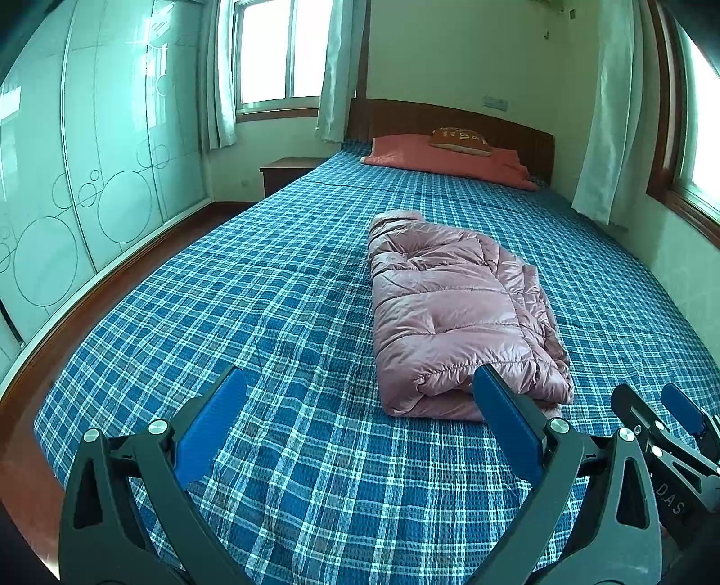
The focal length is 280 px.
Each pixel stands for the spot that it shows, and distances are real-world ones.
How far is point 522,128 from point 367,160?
1196mm

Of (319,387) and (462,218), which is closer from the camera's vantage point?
(319,387)

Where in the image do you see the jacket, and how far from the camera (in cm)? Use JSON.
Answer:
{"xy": [454, 315], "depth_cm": 29.5}

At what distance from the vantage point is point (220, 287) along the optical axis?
442 mm

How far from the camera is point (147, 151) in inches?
56.57

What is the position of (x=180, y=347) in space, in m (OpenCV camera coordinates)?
(-0.255, 0.077, 0.326)

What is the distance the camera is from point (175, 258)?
512mm

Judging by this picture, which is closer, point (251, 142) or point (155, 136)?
point (155, 136)

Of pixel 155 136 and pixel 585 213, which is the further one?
pixel 155 136

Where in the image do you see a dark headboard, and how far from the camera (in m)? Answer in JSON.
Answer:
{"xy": [449, 119], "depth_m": 1.565}

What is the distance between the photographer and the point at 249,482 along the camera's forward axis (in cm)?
20.3

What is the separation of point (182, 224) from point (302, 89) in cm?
157.6

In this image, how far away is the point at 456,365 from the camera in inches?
9.27

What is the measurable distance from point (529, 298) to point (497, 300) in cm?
7.4

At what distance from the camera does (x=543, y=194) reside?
1.280 metres

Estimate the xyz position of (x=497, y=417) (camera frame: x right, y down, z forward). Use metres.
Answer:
(0.053, 0.048, 0.089)

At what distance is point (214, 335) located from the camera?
35.2cm

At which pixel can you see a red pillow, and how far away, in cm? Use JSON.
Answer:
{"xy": [445, 157], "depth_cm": 135.6}

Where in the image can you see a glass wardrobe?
(81,180)

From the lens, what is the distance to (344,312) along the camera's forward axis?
1.350ft

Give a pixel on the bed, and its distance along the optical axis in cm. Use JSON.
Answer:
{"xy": [278, 323], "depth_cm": 38.1}
